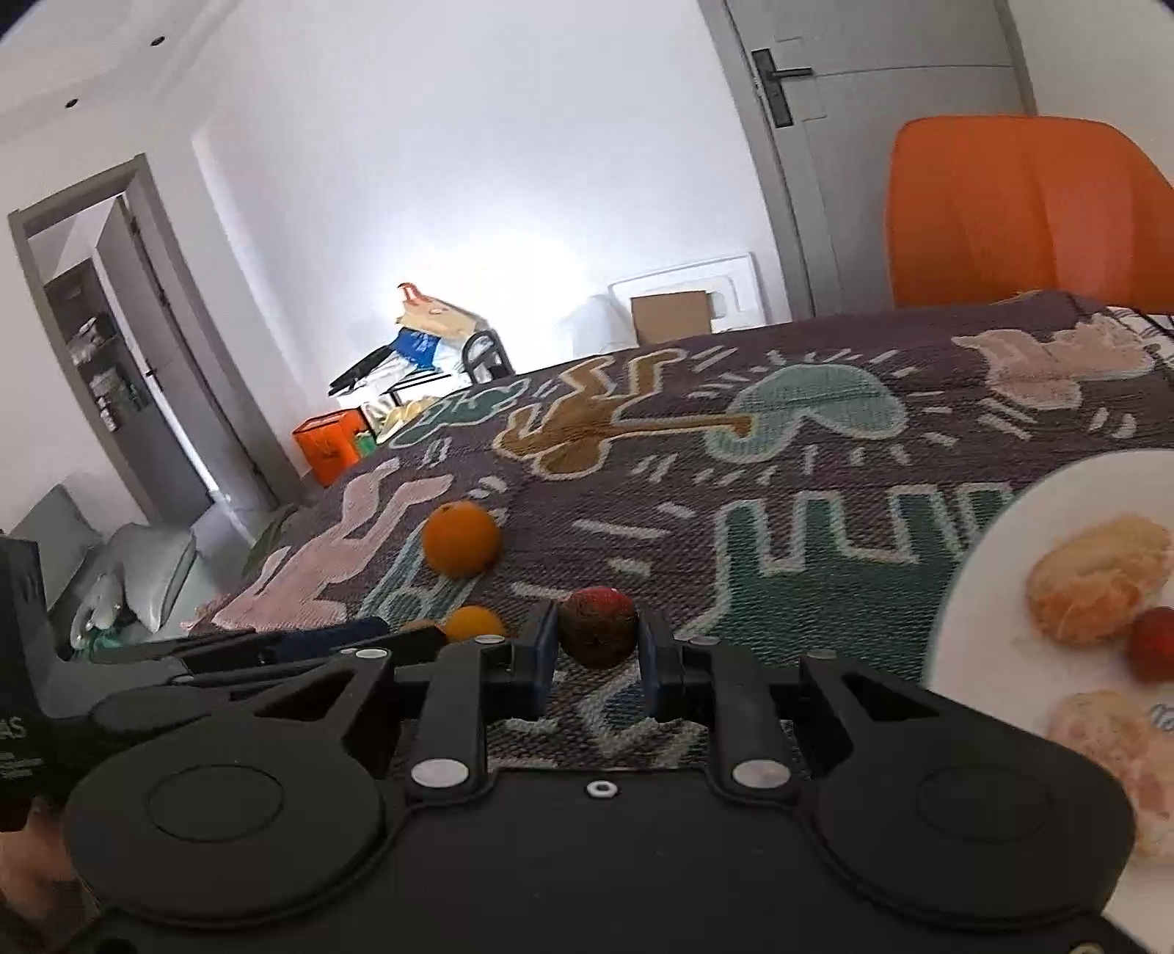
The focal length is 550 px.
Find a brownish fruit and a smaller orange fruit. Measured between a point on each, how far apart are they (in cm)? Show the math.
Brownish fruit: at (596, 617), depth: about 12.2 cm
Smaller orange fruit: at (462, 538), depth: about 26.6 cm
Difference across the image: about 6.8 cm
Depth difference = 26.6 - 12.2 = 14.4 cm
Total distance = sqrt(difference across the image^2 + depth difference^2) = sqrt(6.8^2 + 14.4^2) = 15.9 cm
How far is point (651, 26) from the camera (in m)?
1.11
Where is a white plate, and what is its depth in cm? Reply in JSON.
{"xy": [988, 660], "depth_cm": 11.6}
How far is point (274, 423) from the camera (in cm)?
238.4
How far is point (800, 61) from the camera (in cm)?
106.3
